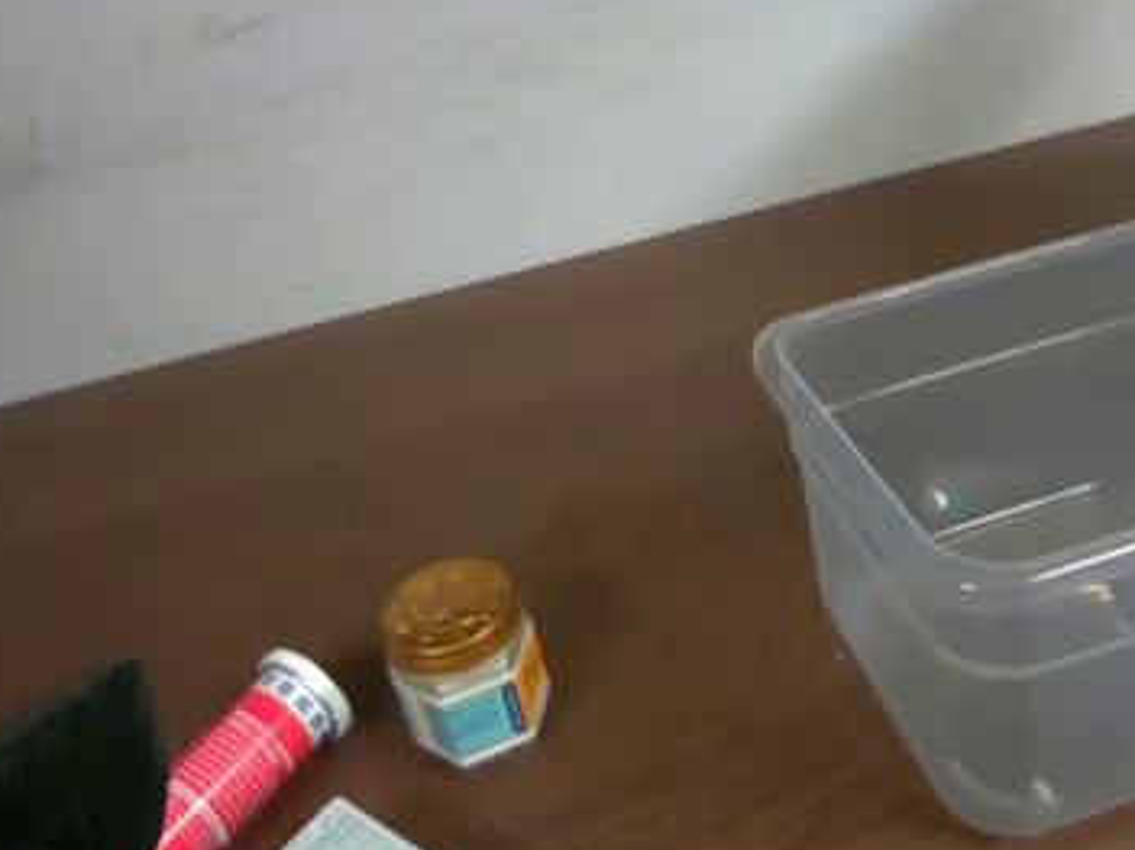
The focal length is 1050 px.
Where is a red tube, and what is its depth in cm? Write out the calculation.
Pixel: (292, 712)
Edges: (189, 753), (251, 814)
Span in pixels = √((251 - 189)² + (814 - 753)²) = 87 px
Physical span ≈ 2.5 cm
Distance from the camera = focal length · physical span / span in pixels = 1050 · 2.5 / 87 = 30.2 cm
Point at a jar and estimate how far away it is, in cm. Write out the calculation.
Pixel: (457, 625)
Edges: (433, 565), (496, 755)
Span in pixels = √((496 - 433)² + (755 - 565)²) = 200 px
Physical span ≈ 5.9 cm
Distance from the camera = focal length · physical span / span in pixels = 1050 · 5.9 / 200 = 31.0 cm
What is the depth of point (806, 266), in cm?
58.5
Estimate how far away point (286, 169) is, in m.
0.577
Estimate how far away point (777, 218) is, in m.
0.654
